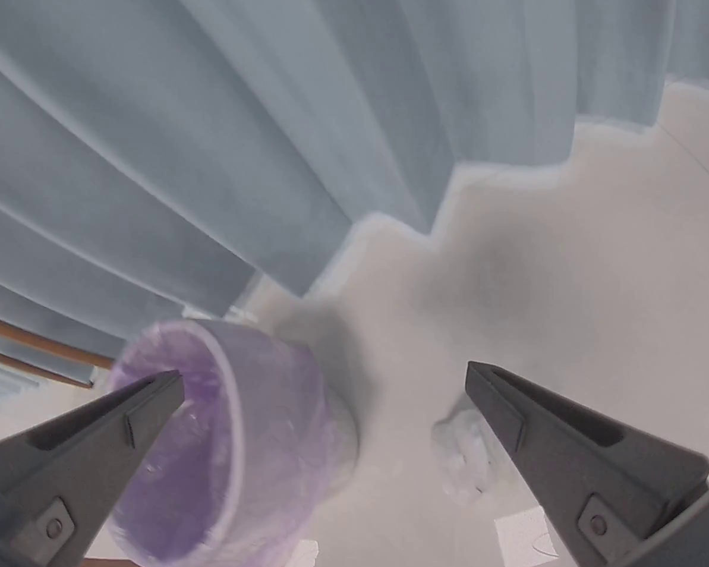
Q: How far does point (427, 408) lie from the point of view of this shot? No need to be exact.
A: 37 cm
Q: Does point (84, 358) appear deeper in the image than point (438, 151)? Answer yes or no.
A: yes
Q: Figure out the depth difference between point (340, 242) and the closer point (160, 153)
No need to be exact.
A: 25 cm
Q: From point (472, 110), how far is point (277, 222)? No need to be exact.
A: 29 cm
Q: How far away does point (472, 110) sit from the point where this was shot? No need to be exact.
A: 35 cm
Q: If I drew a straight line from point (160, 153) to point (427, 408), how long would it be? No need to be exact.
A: 40 cm
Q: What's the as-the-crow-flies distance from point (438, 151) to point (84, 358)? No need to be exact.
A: 72 cm
